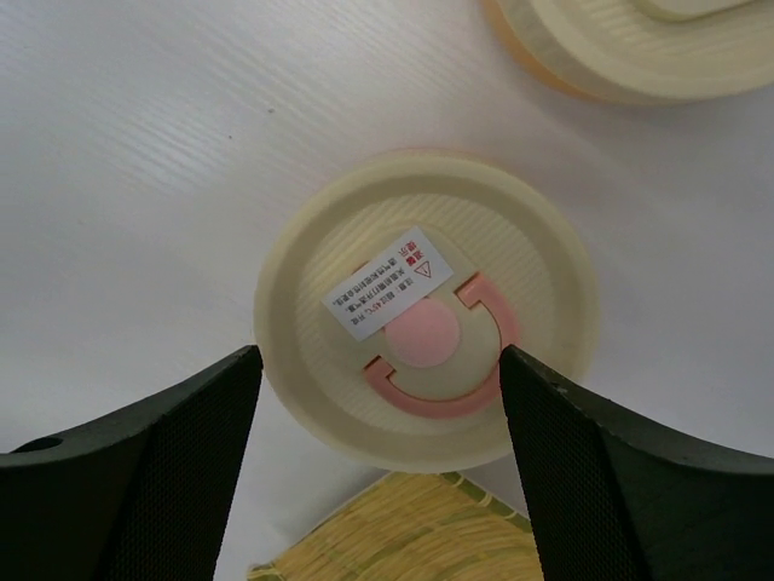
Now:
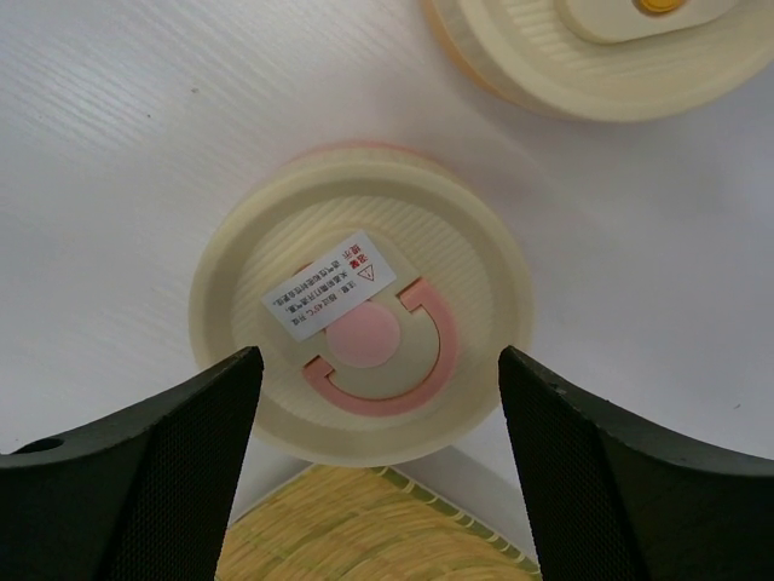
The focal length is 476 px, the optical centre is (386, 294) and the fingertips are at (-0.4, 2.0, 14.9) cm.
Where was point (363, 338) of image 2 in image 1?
[422, 337]
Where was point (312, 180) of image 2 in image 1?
[370, 179]
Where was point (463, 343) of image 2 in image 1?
[525, 341]
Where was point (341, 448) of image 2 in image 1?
[408, 453]
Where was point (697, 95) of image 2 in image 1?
out of view
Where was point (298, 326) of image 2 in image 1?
[357, 325]
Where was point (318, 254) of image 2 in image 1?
[375, 253]
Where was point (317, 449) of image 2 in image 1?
[384, 455]
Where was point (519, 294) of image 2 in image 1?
[583, 288]
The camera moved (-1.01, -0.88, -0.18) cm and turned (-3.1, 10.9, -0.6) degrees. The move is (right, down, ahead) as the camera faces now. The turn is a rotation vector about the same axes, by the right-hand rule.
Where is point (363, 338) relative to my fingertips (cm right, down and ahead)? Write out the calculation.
Match in image 1: (422, 337)
Lens distortion: small
Without the rotation = (422, 337) rotated by (3.1, -10.9, 0.6) degrees = (331, 311)
Shift in x = 331 - 363 = -32 px
Pixels from centre = 331 - 386 = -55 px
Depth = (focal length × move right - pixels from centre × move ahead) / shift = (476 × (-1.01) - (-55) × (-0.18)) / (-32) = (-480.76 - 9.9) / (-32) = -490.66 / (-32) = 15.3 cm
Right of the camera = (x - centre x) × depth / focal length = (363 - 386) × 15.3 / 476 = -0.7 cm
Down from the camera = (y - centre y) × depth / focal length = (338 - 294) × 15.3 / 476 = 1.4 cm
Offset = (right, down, depth) - fingertips = (-0.7, 1.4, 15.3) - (-0.4, 2.0, 14.9) = (-0.3, -0.6, 0.4) cm
Between the fingers? maybe
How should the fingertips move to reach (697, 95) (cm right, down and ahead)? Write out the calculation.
Match in image 1: out of view, so can't triangulate
Depth ≈ 13.5 cm
Right of the camera ≈ 9.0 cm
Down from the camera ≈ -5.7 cm
Offset = (right, down, depth) - fingertips = (9.0, -5.7, 13.5) - (-0.4, 2.0, 14.9) = (9.4, -7.7, -1.4) cm
Between the fingers? no
